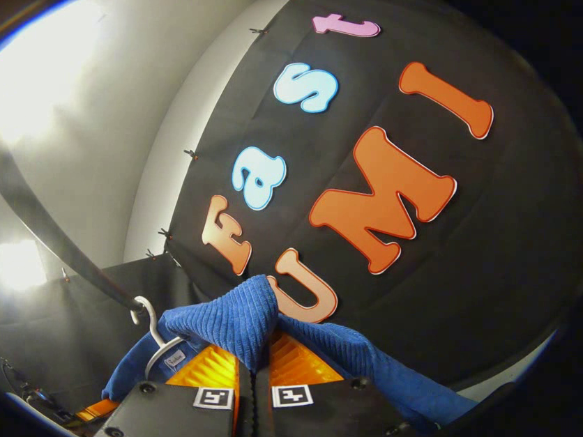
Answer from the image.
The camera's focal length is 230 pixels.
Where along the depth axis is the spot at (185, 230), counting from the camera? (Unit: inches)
I'd estimate 43.4 in.
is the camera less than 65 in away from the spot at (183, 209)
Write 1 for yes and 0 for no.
1
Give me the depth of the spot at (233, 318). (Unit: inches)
That's 4.3 in.
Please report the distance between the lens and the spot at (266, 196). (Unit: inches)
I'd say 31.5 in.
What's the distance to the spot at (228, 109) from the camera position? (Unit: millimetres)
Looks like 863 mm.
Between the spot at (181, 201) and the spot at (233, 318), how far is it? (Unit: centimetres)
Roughly 116.3 cm.
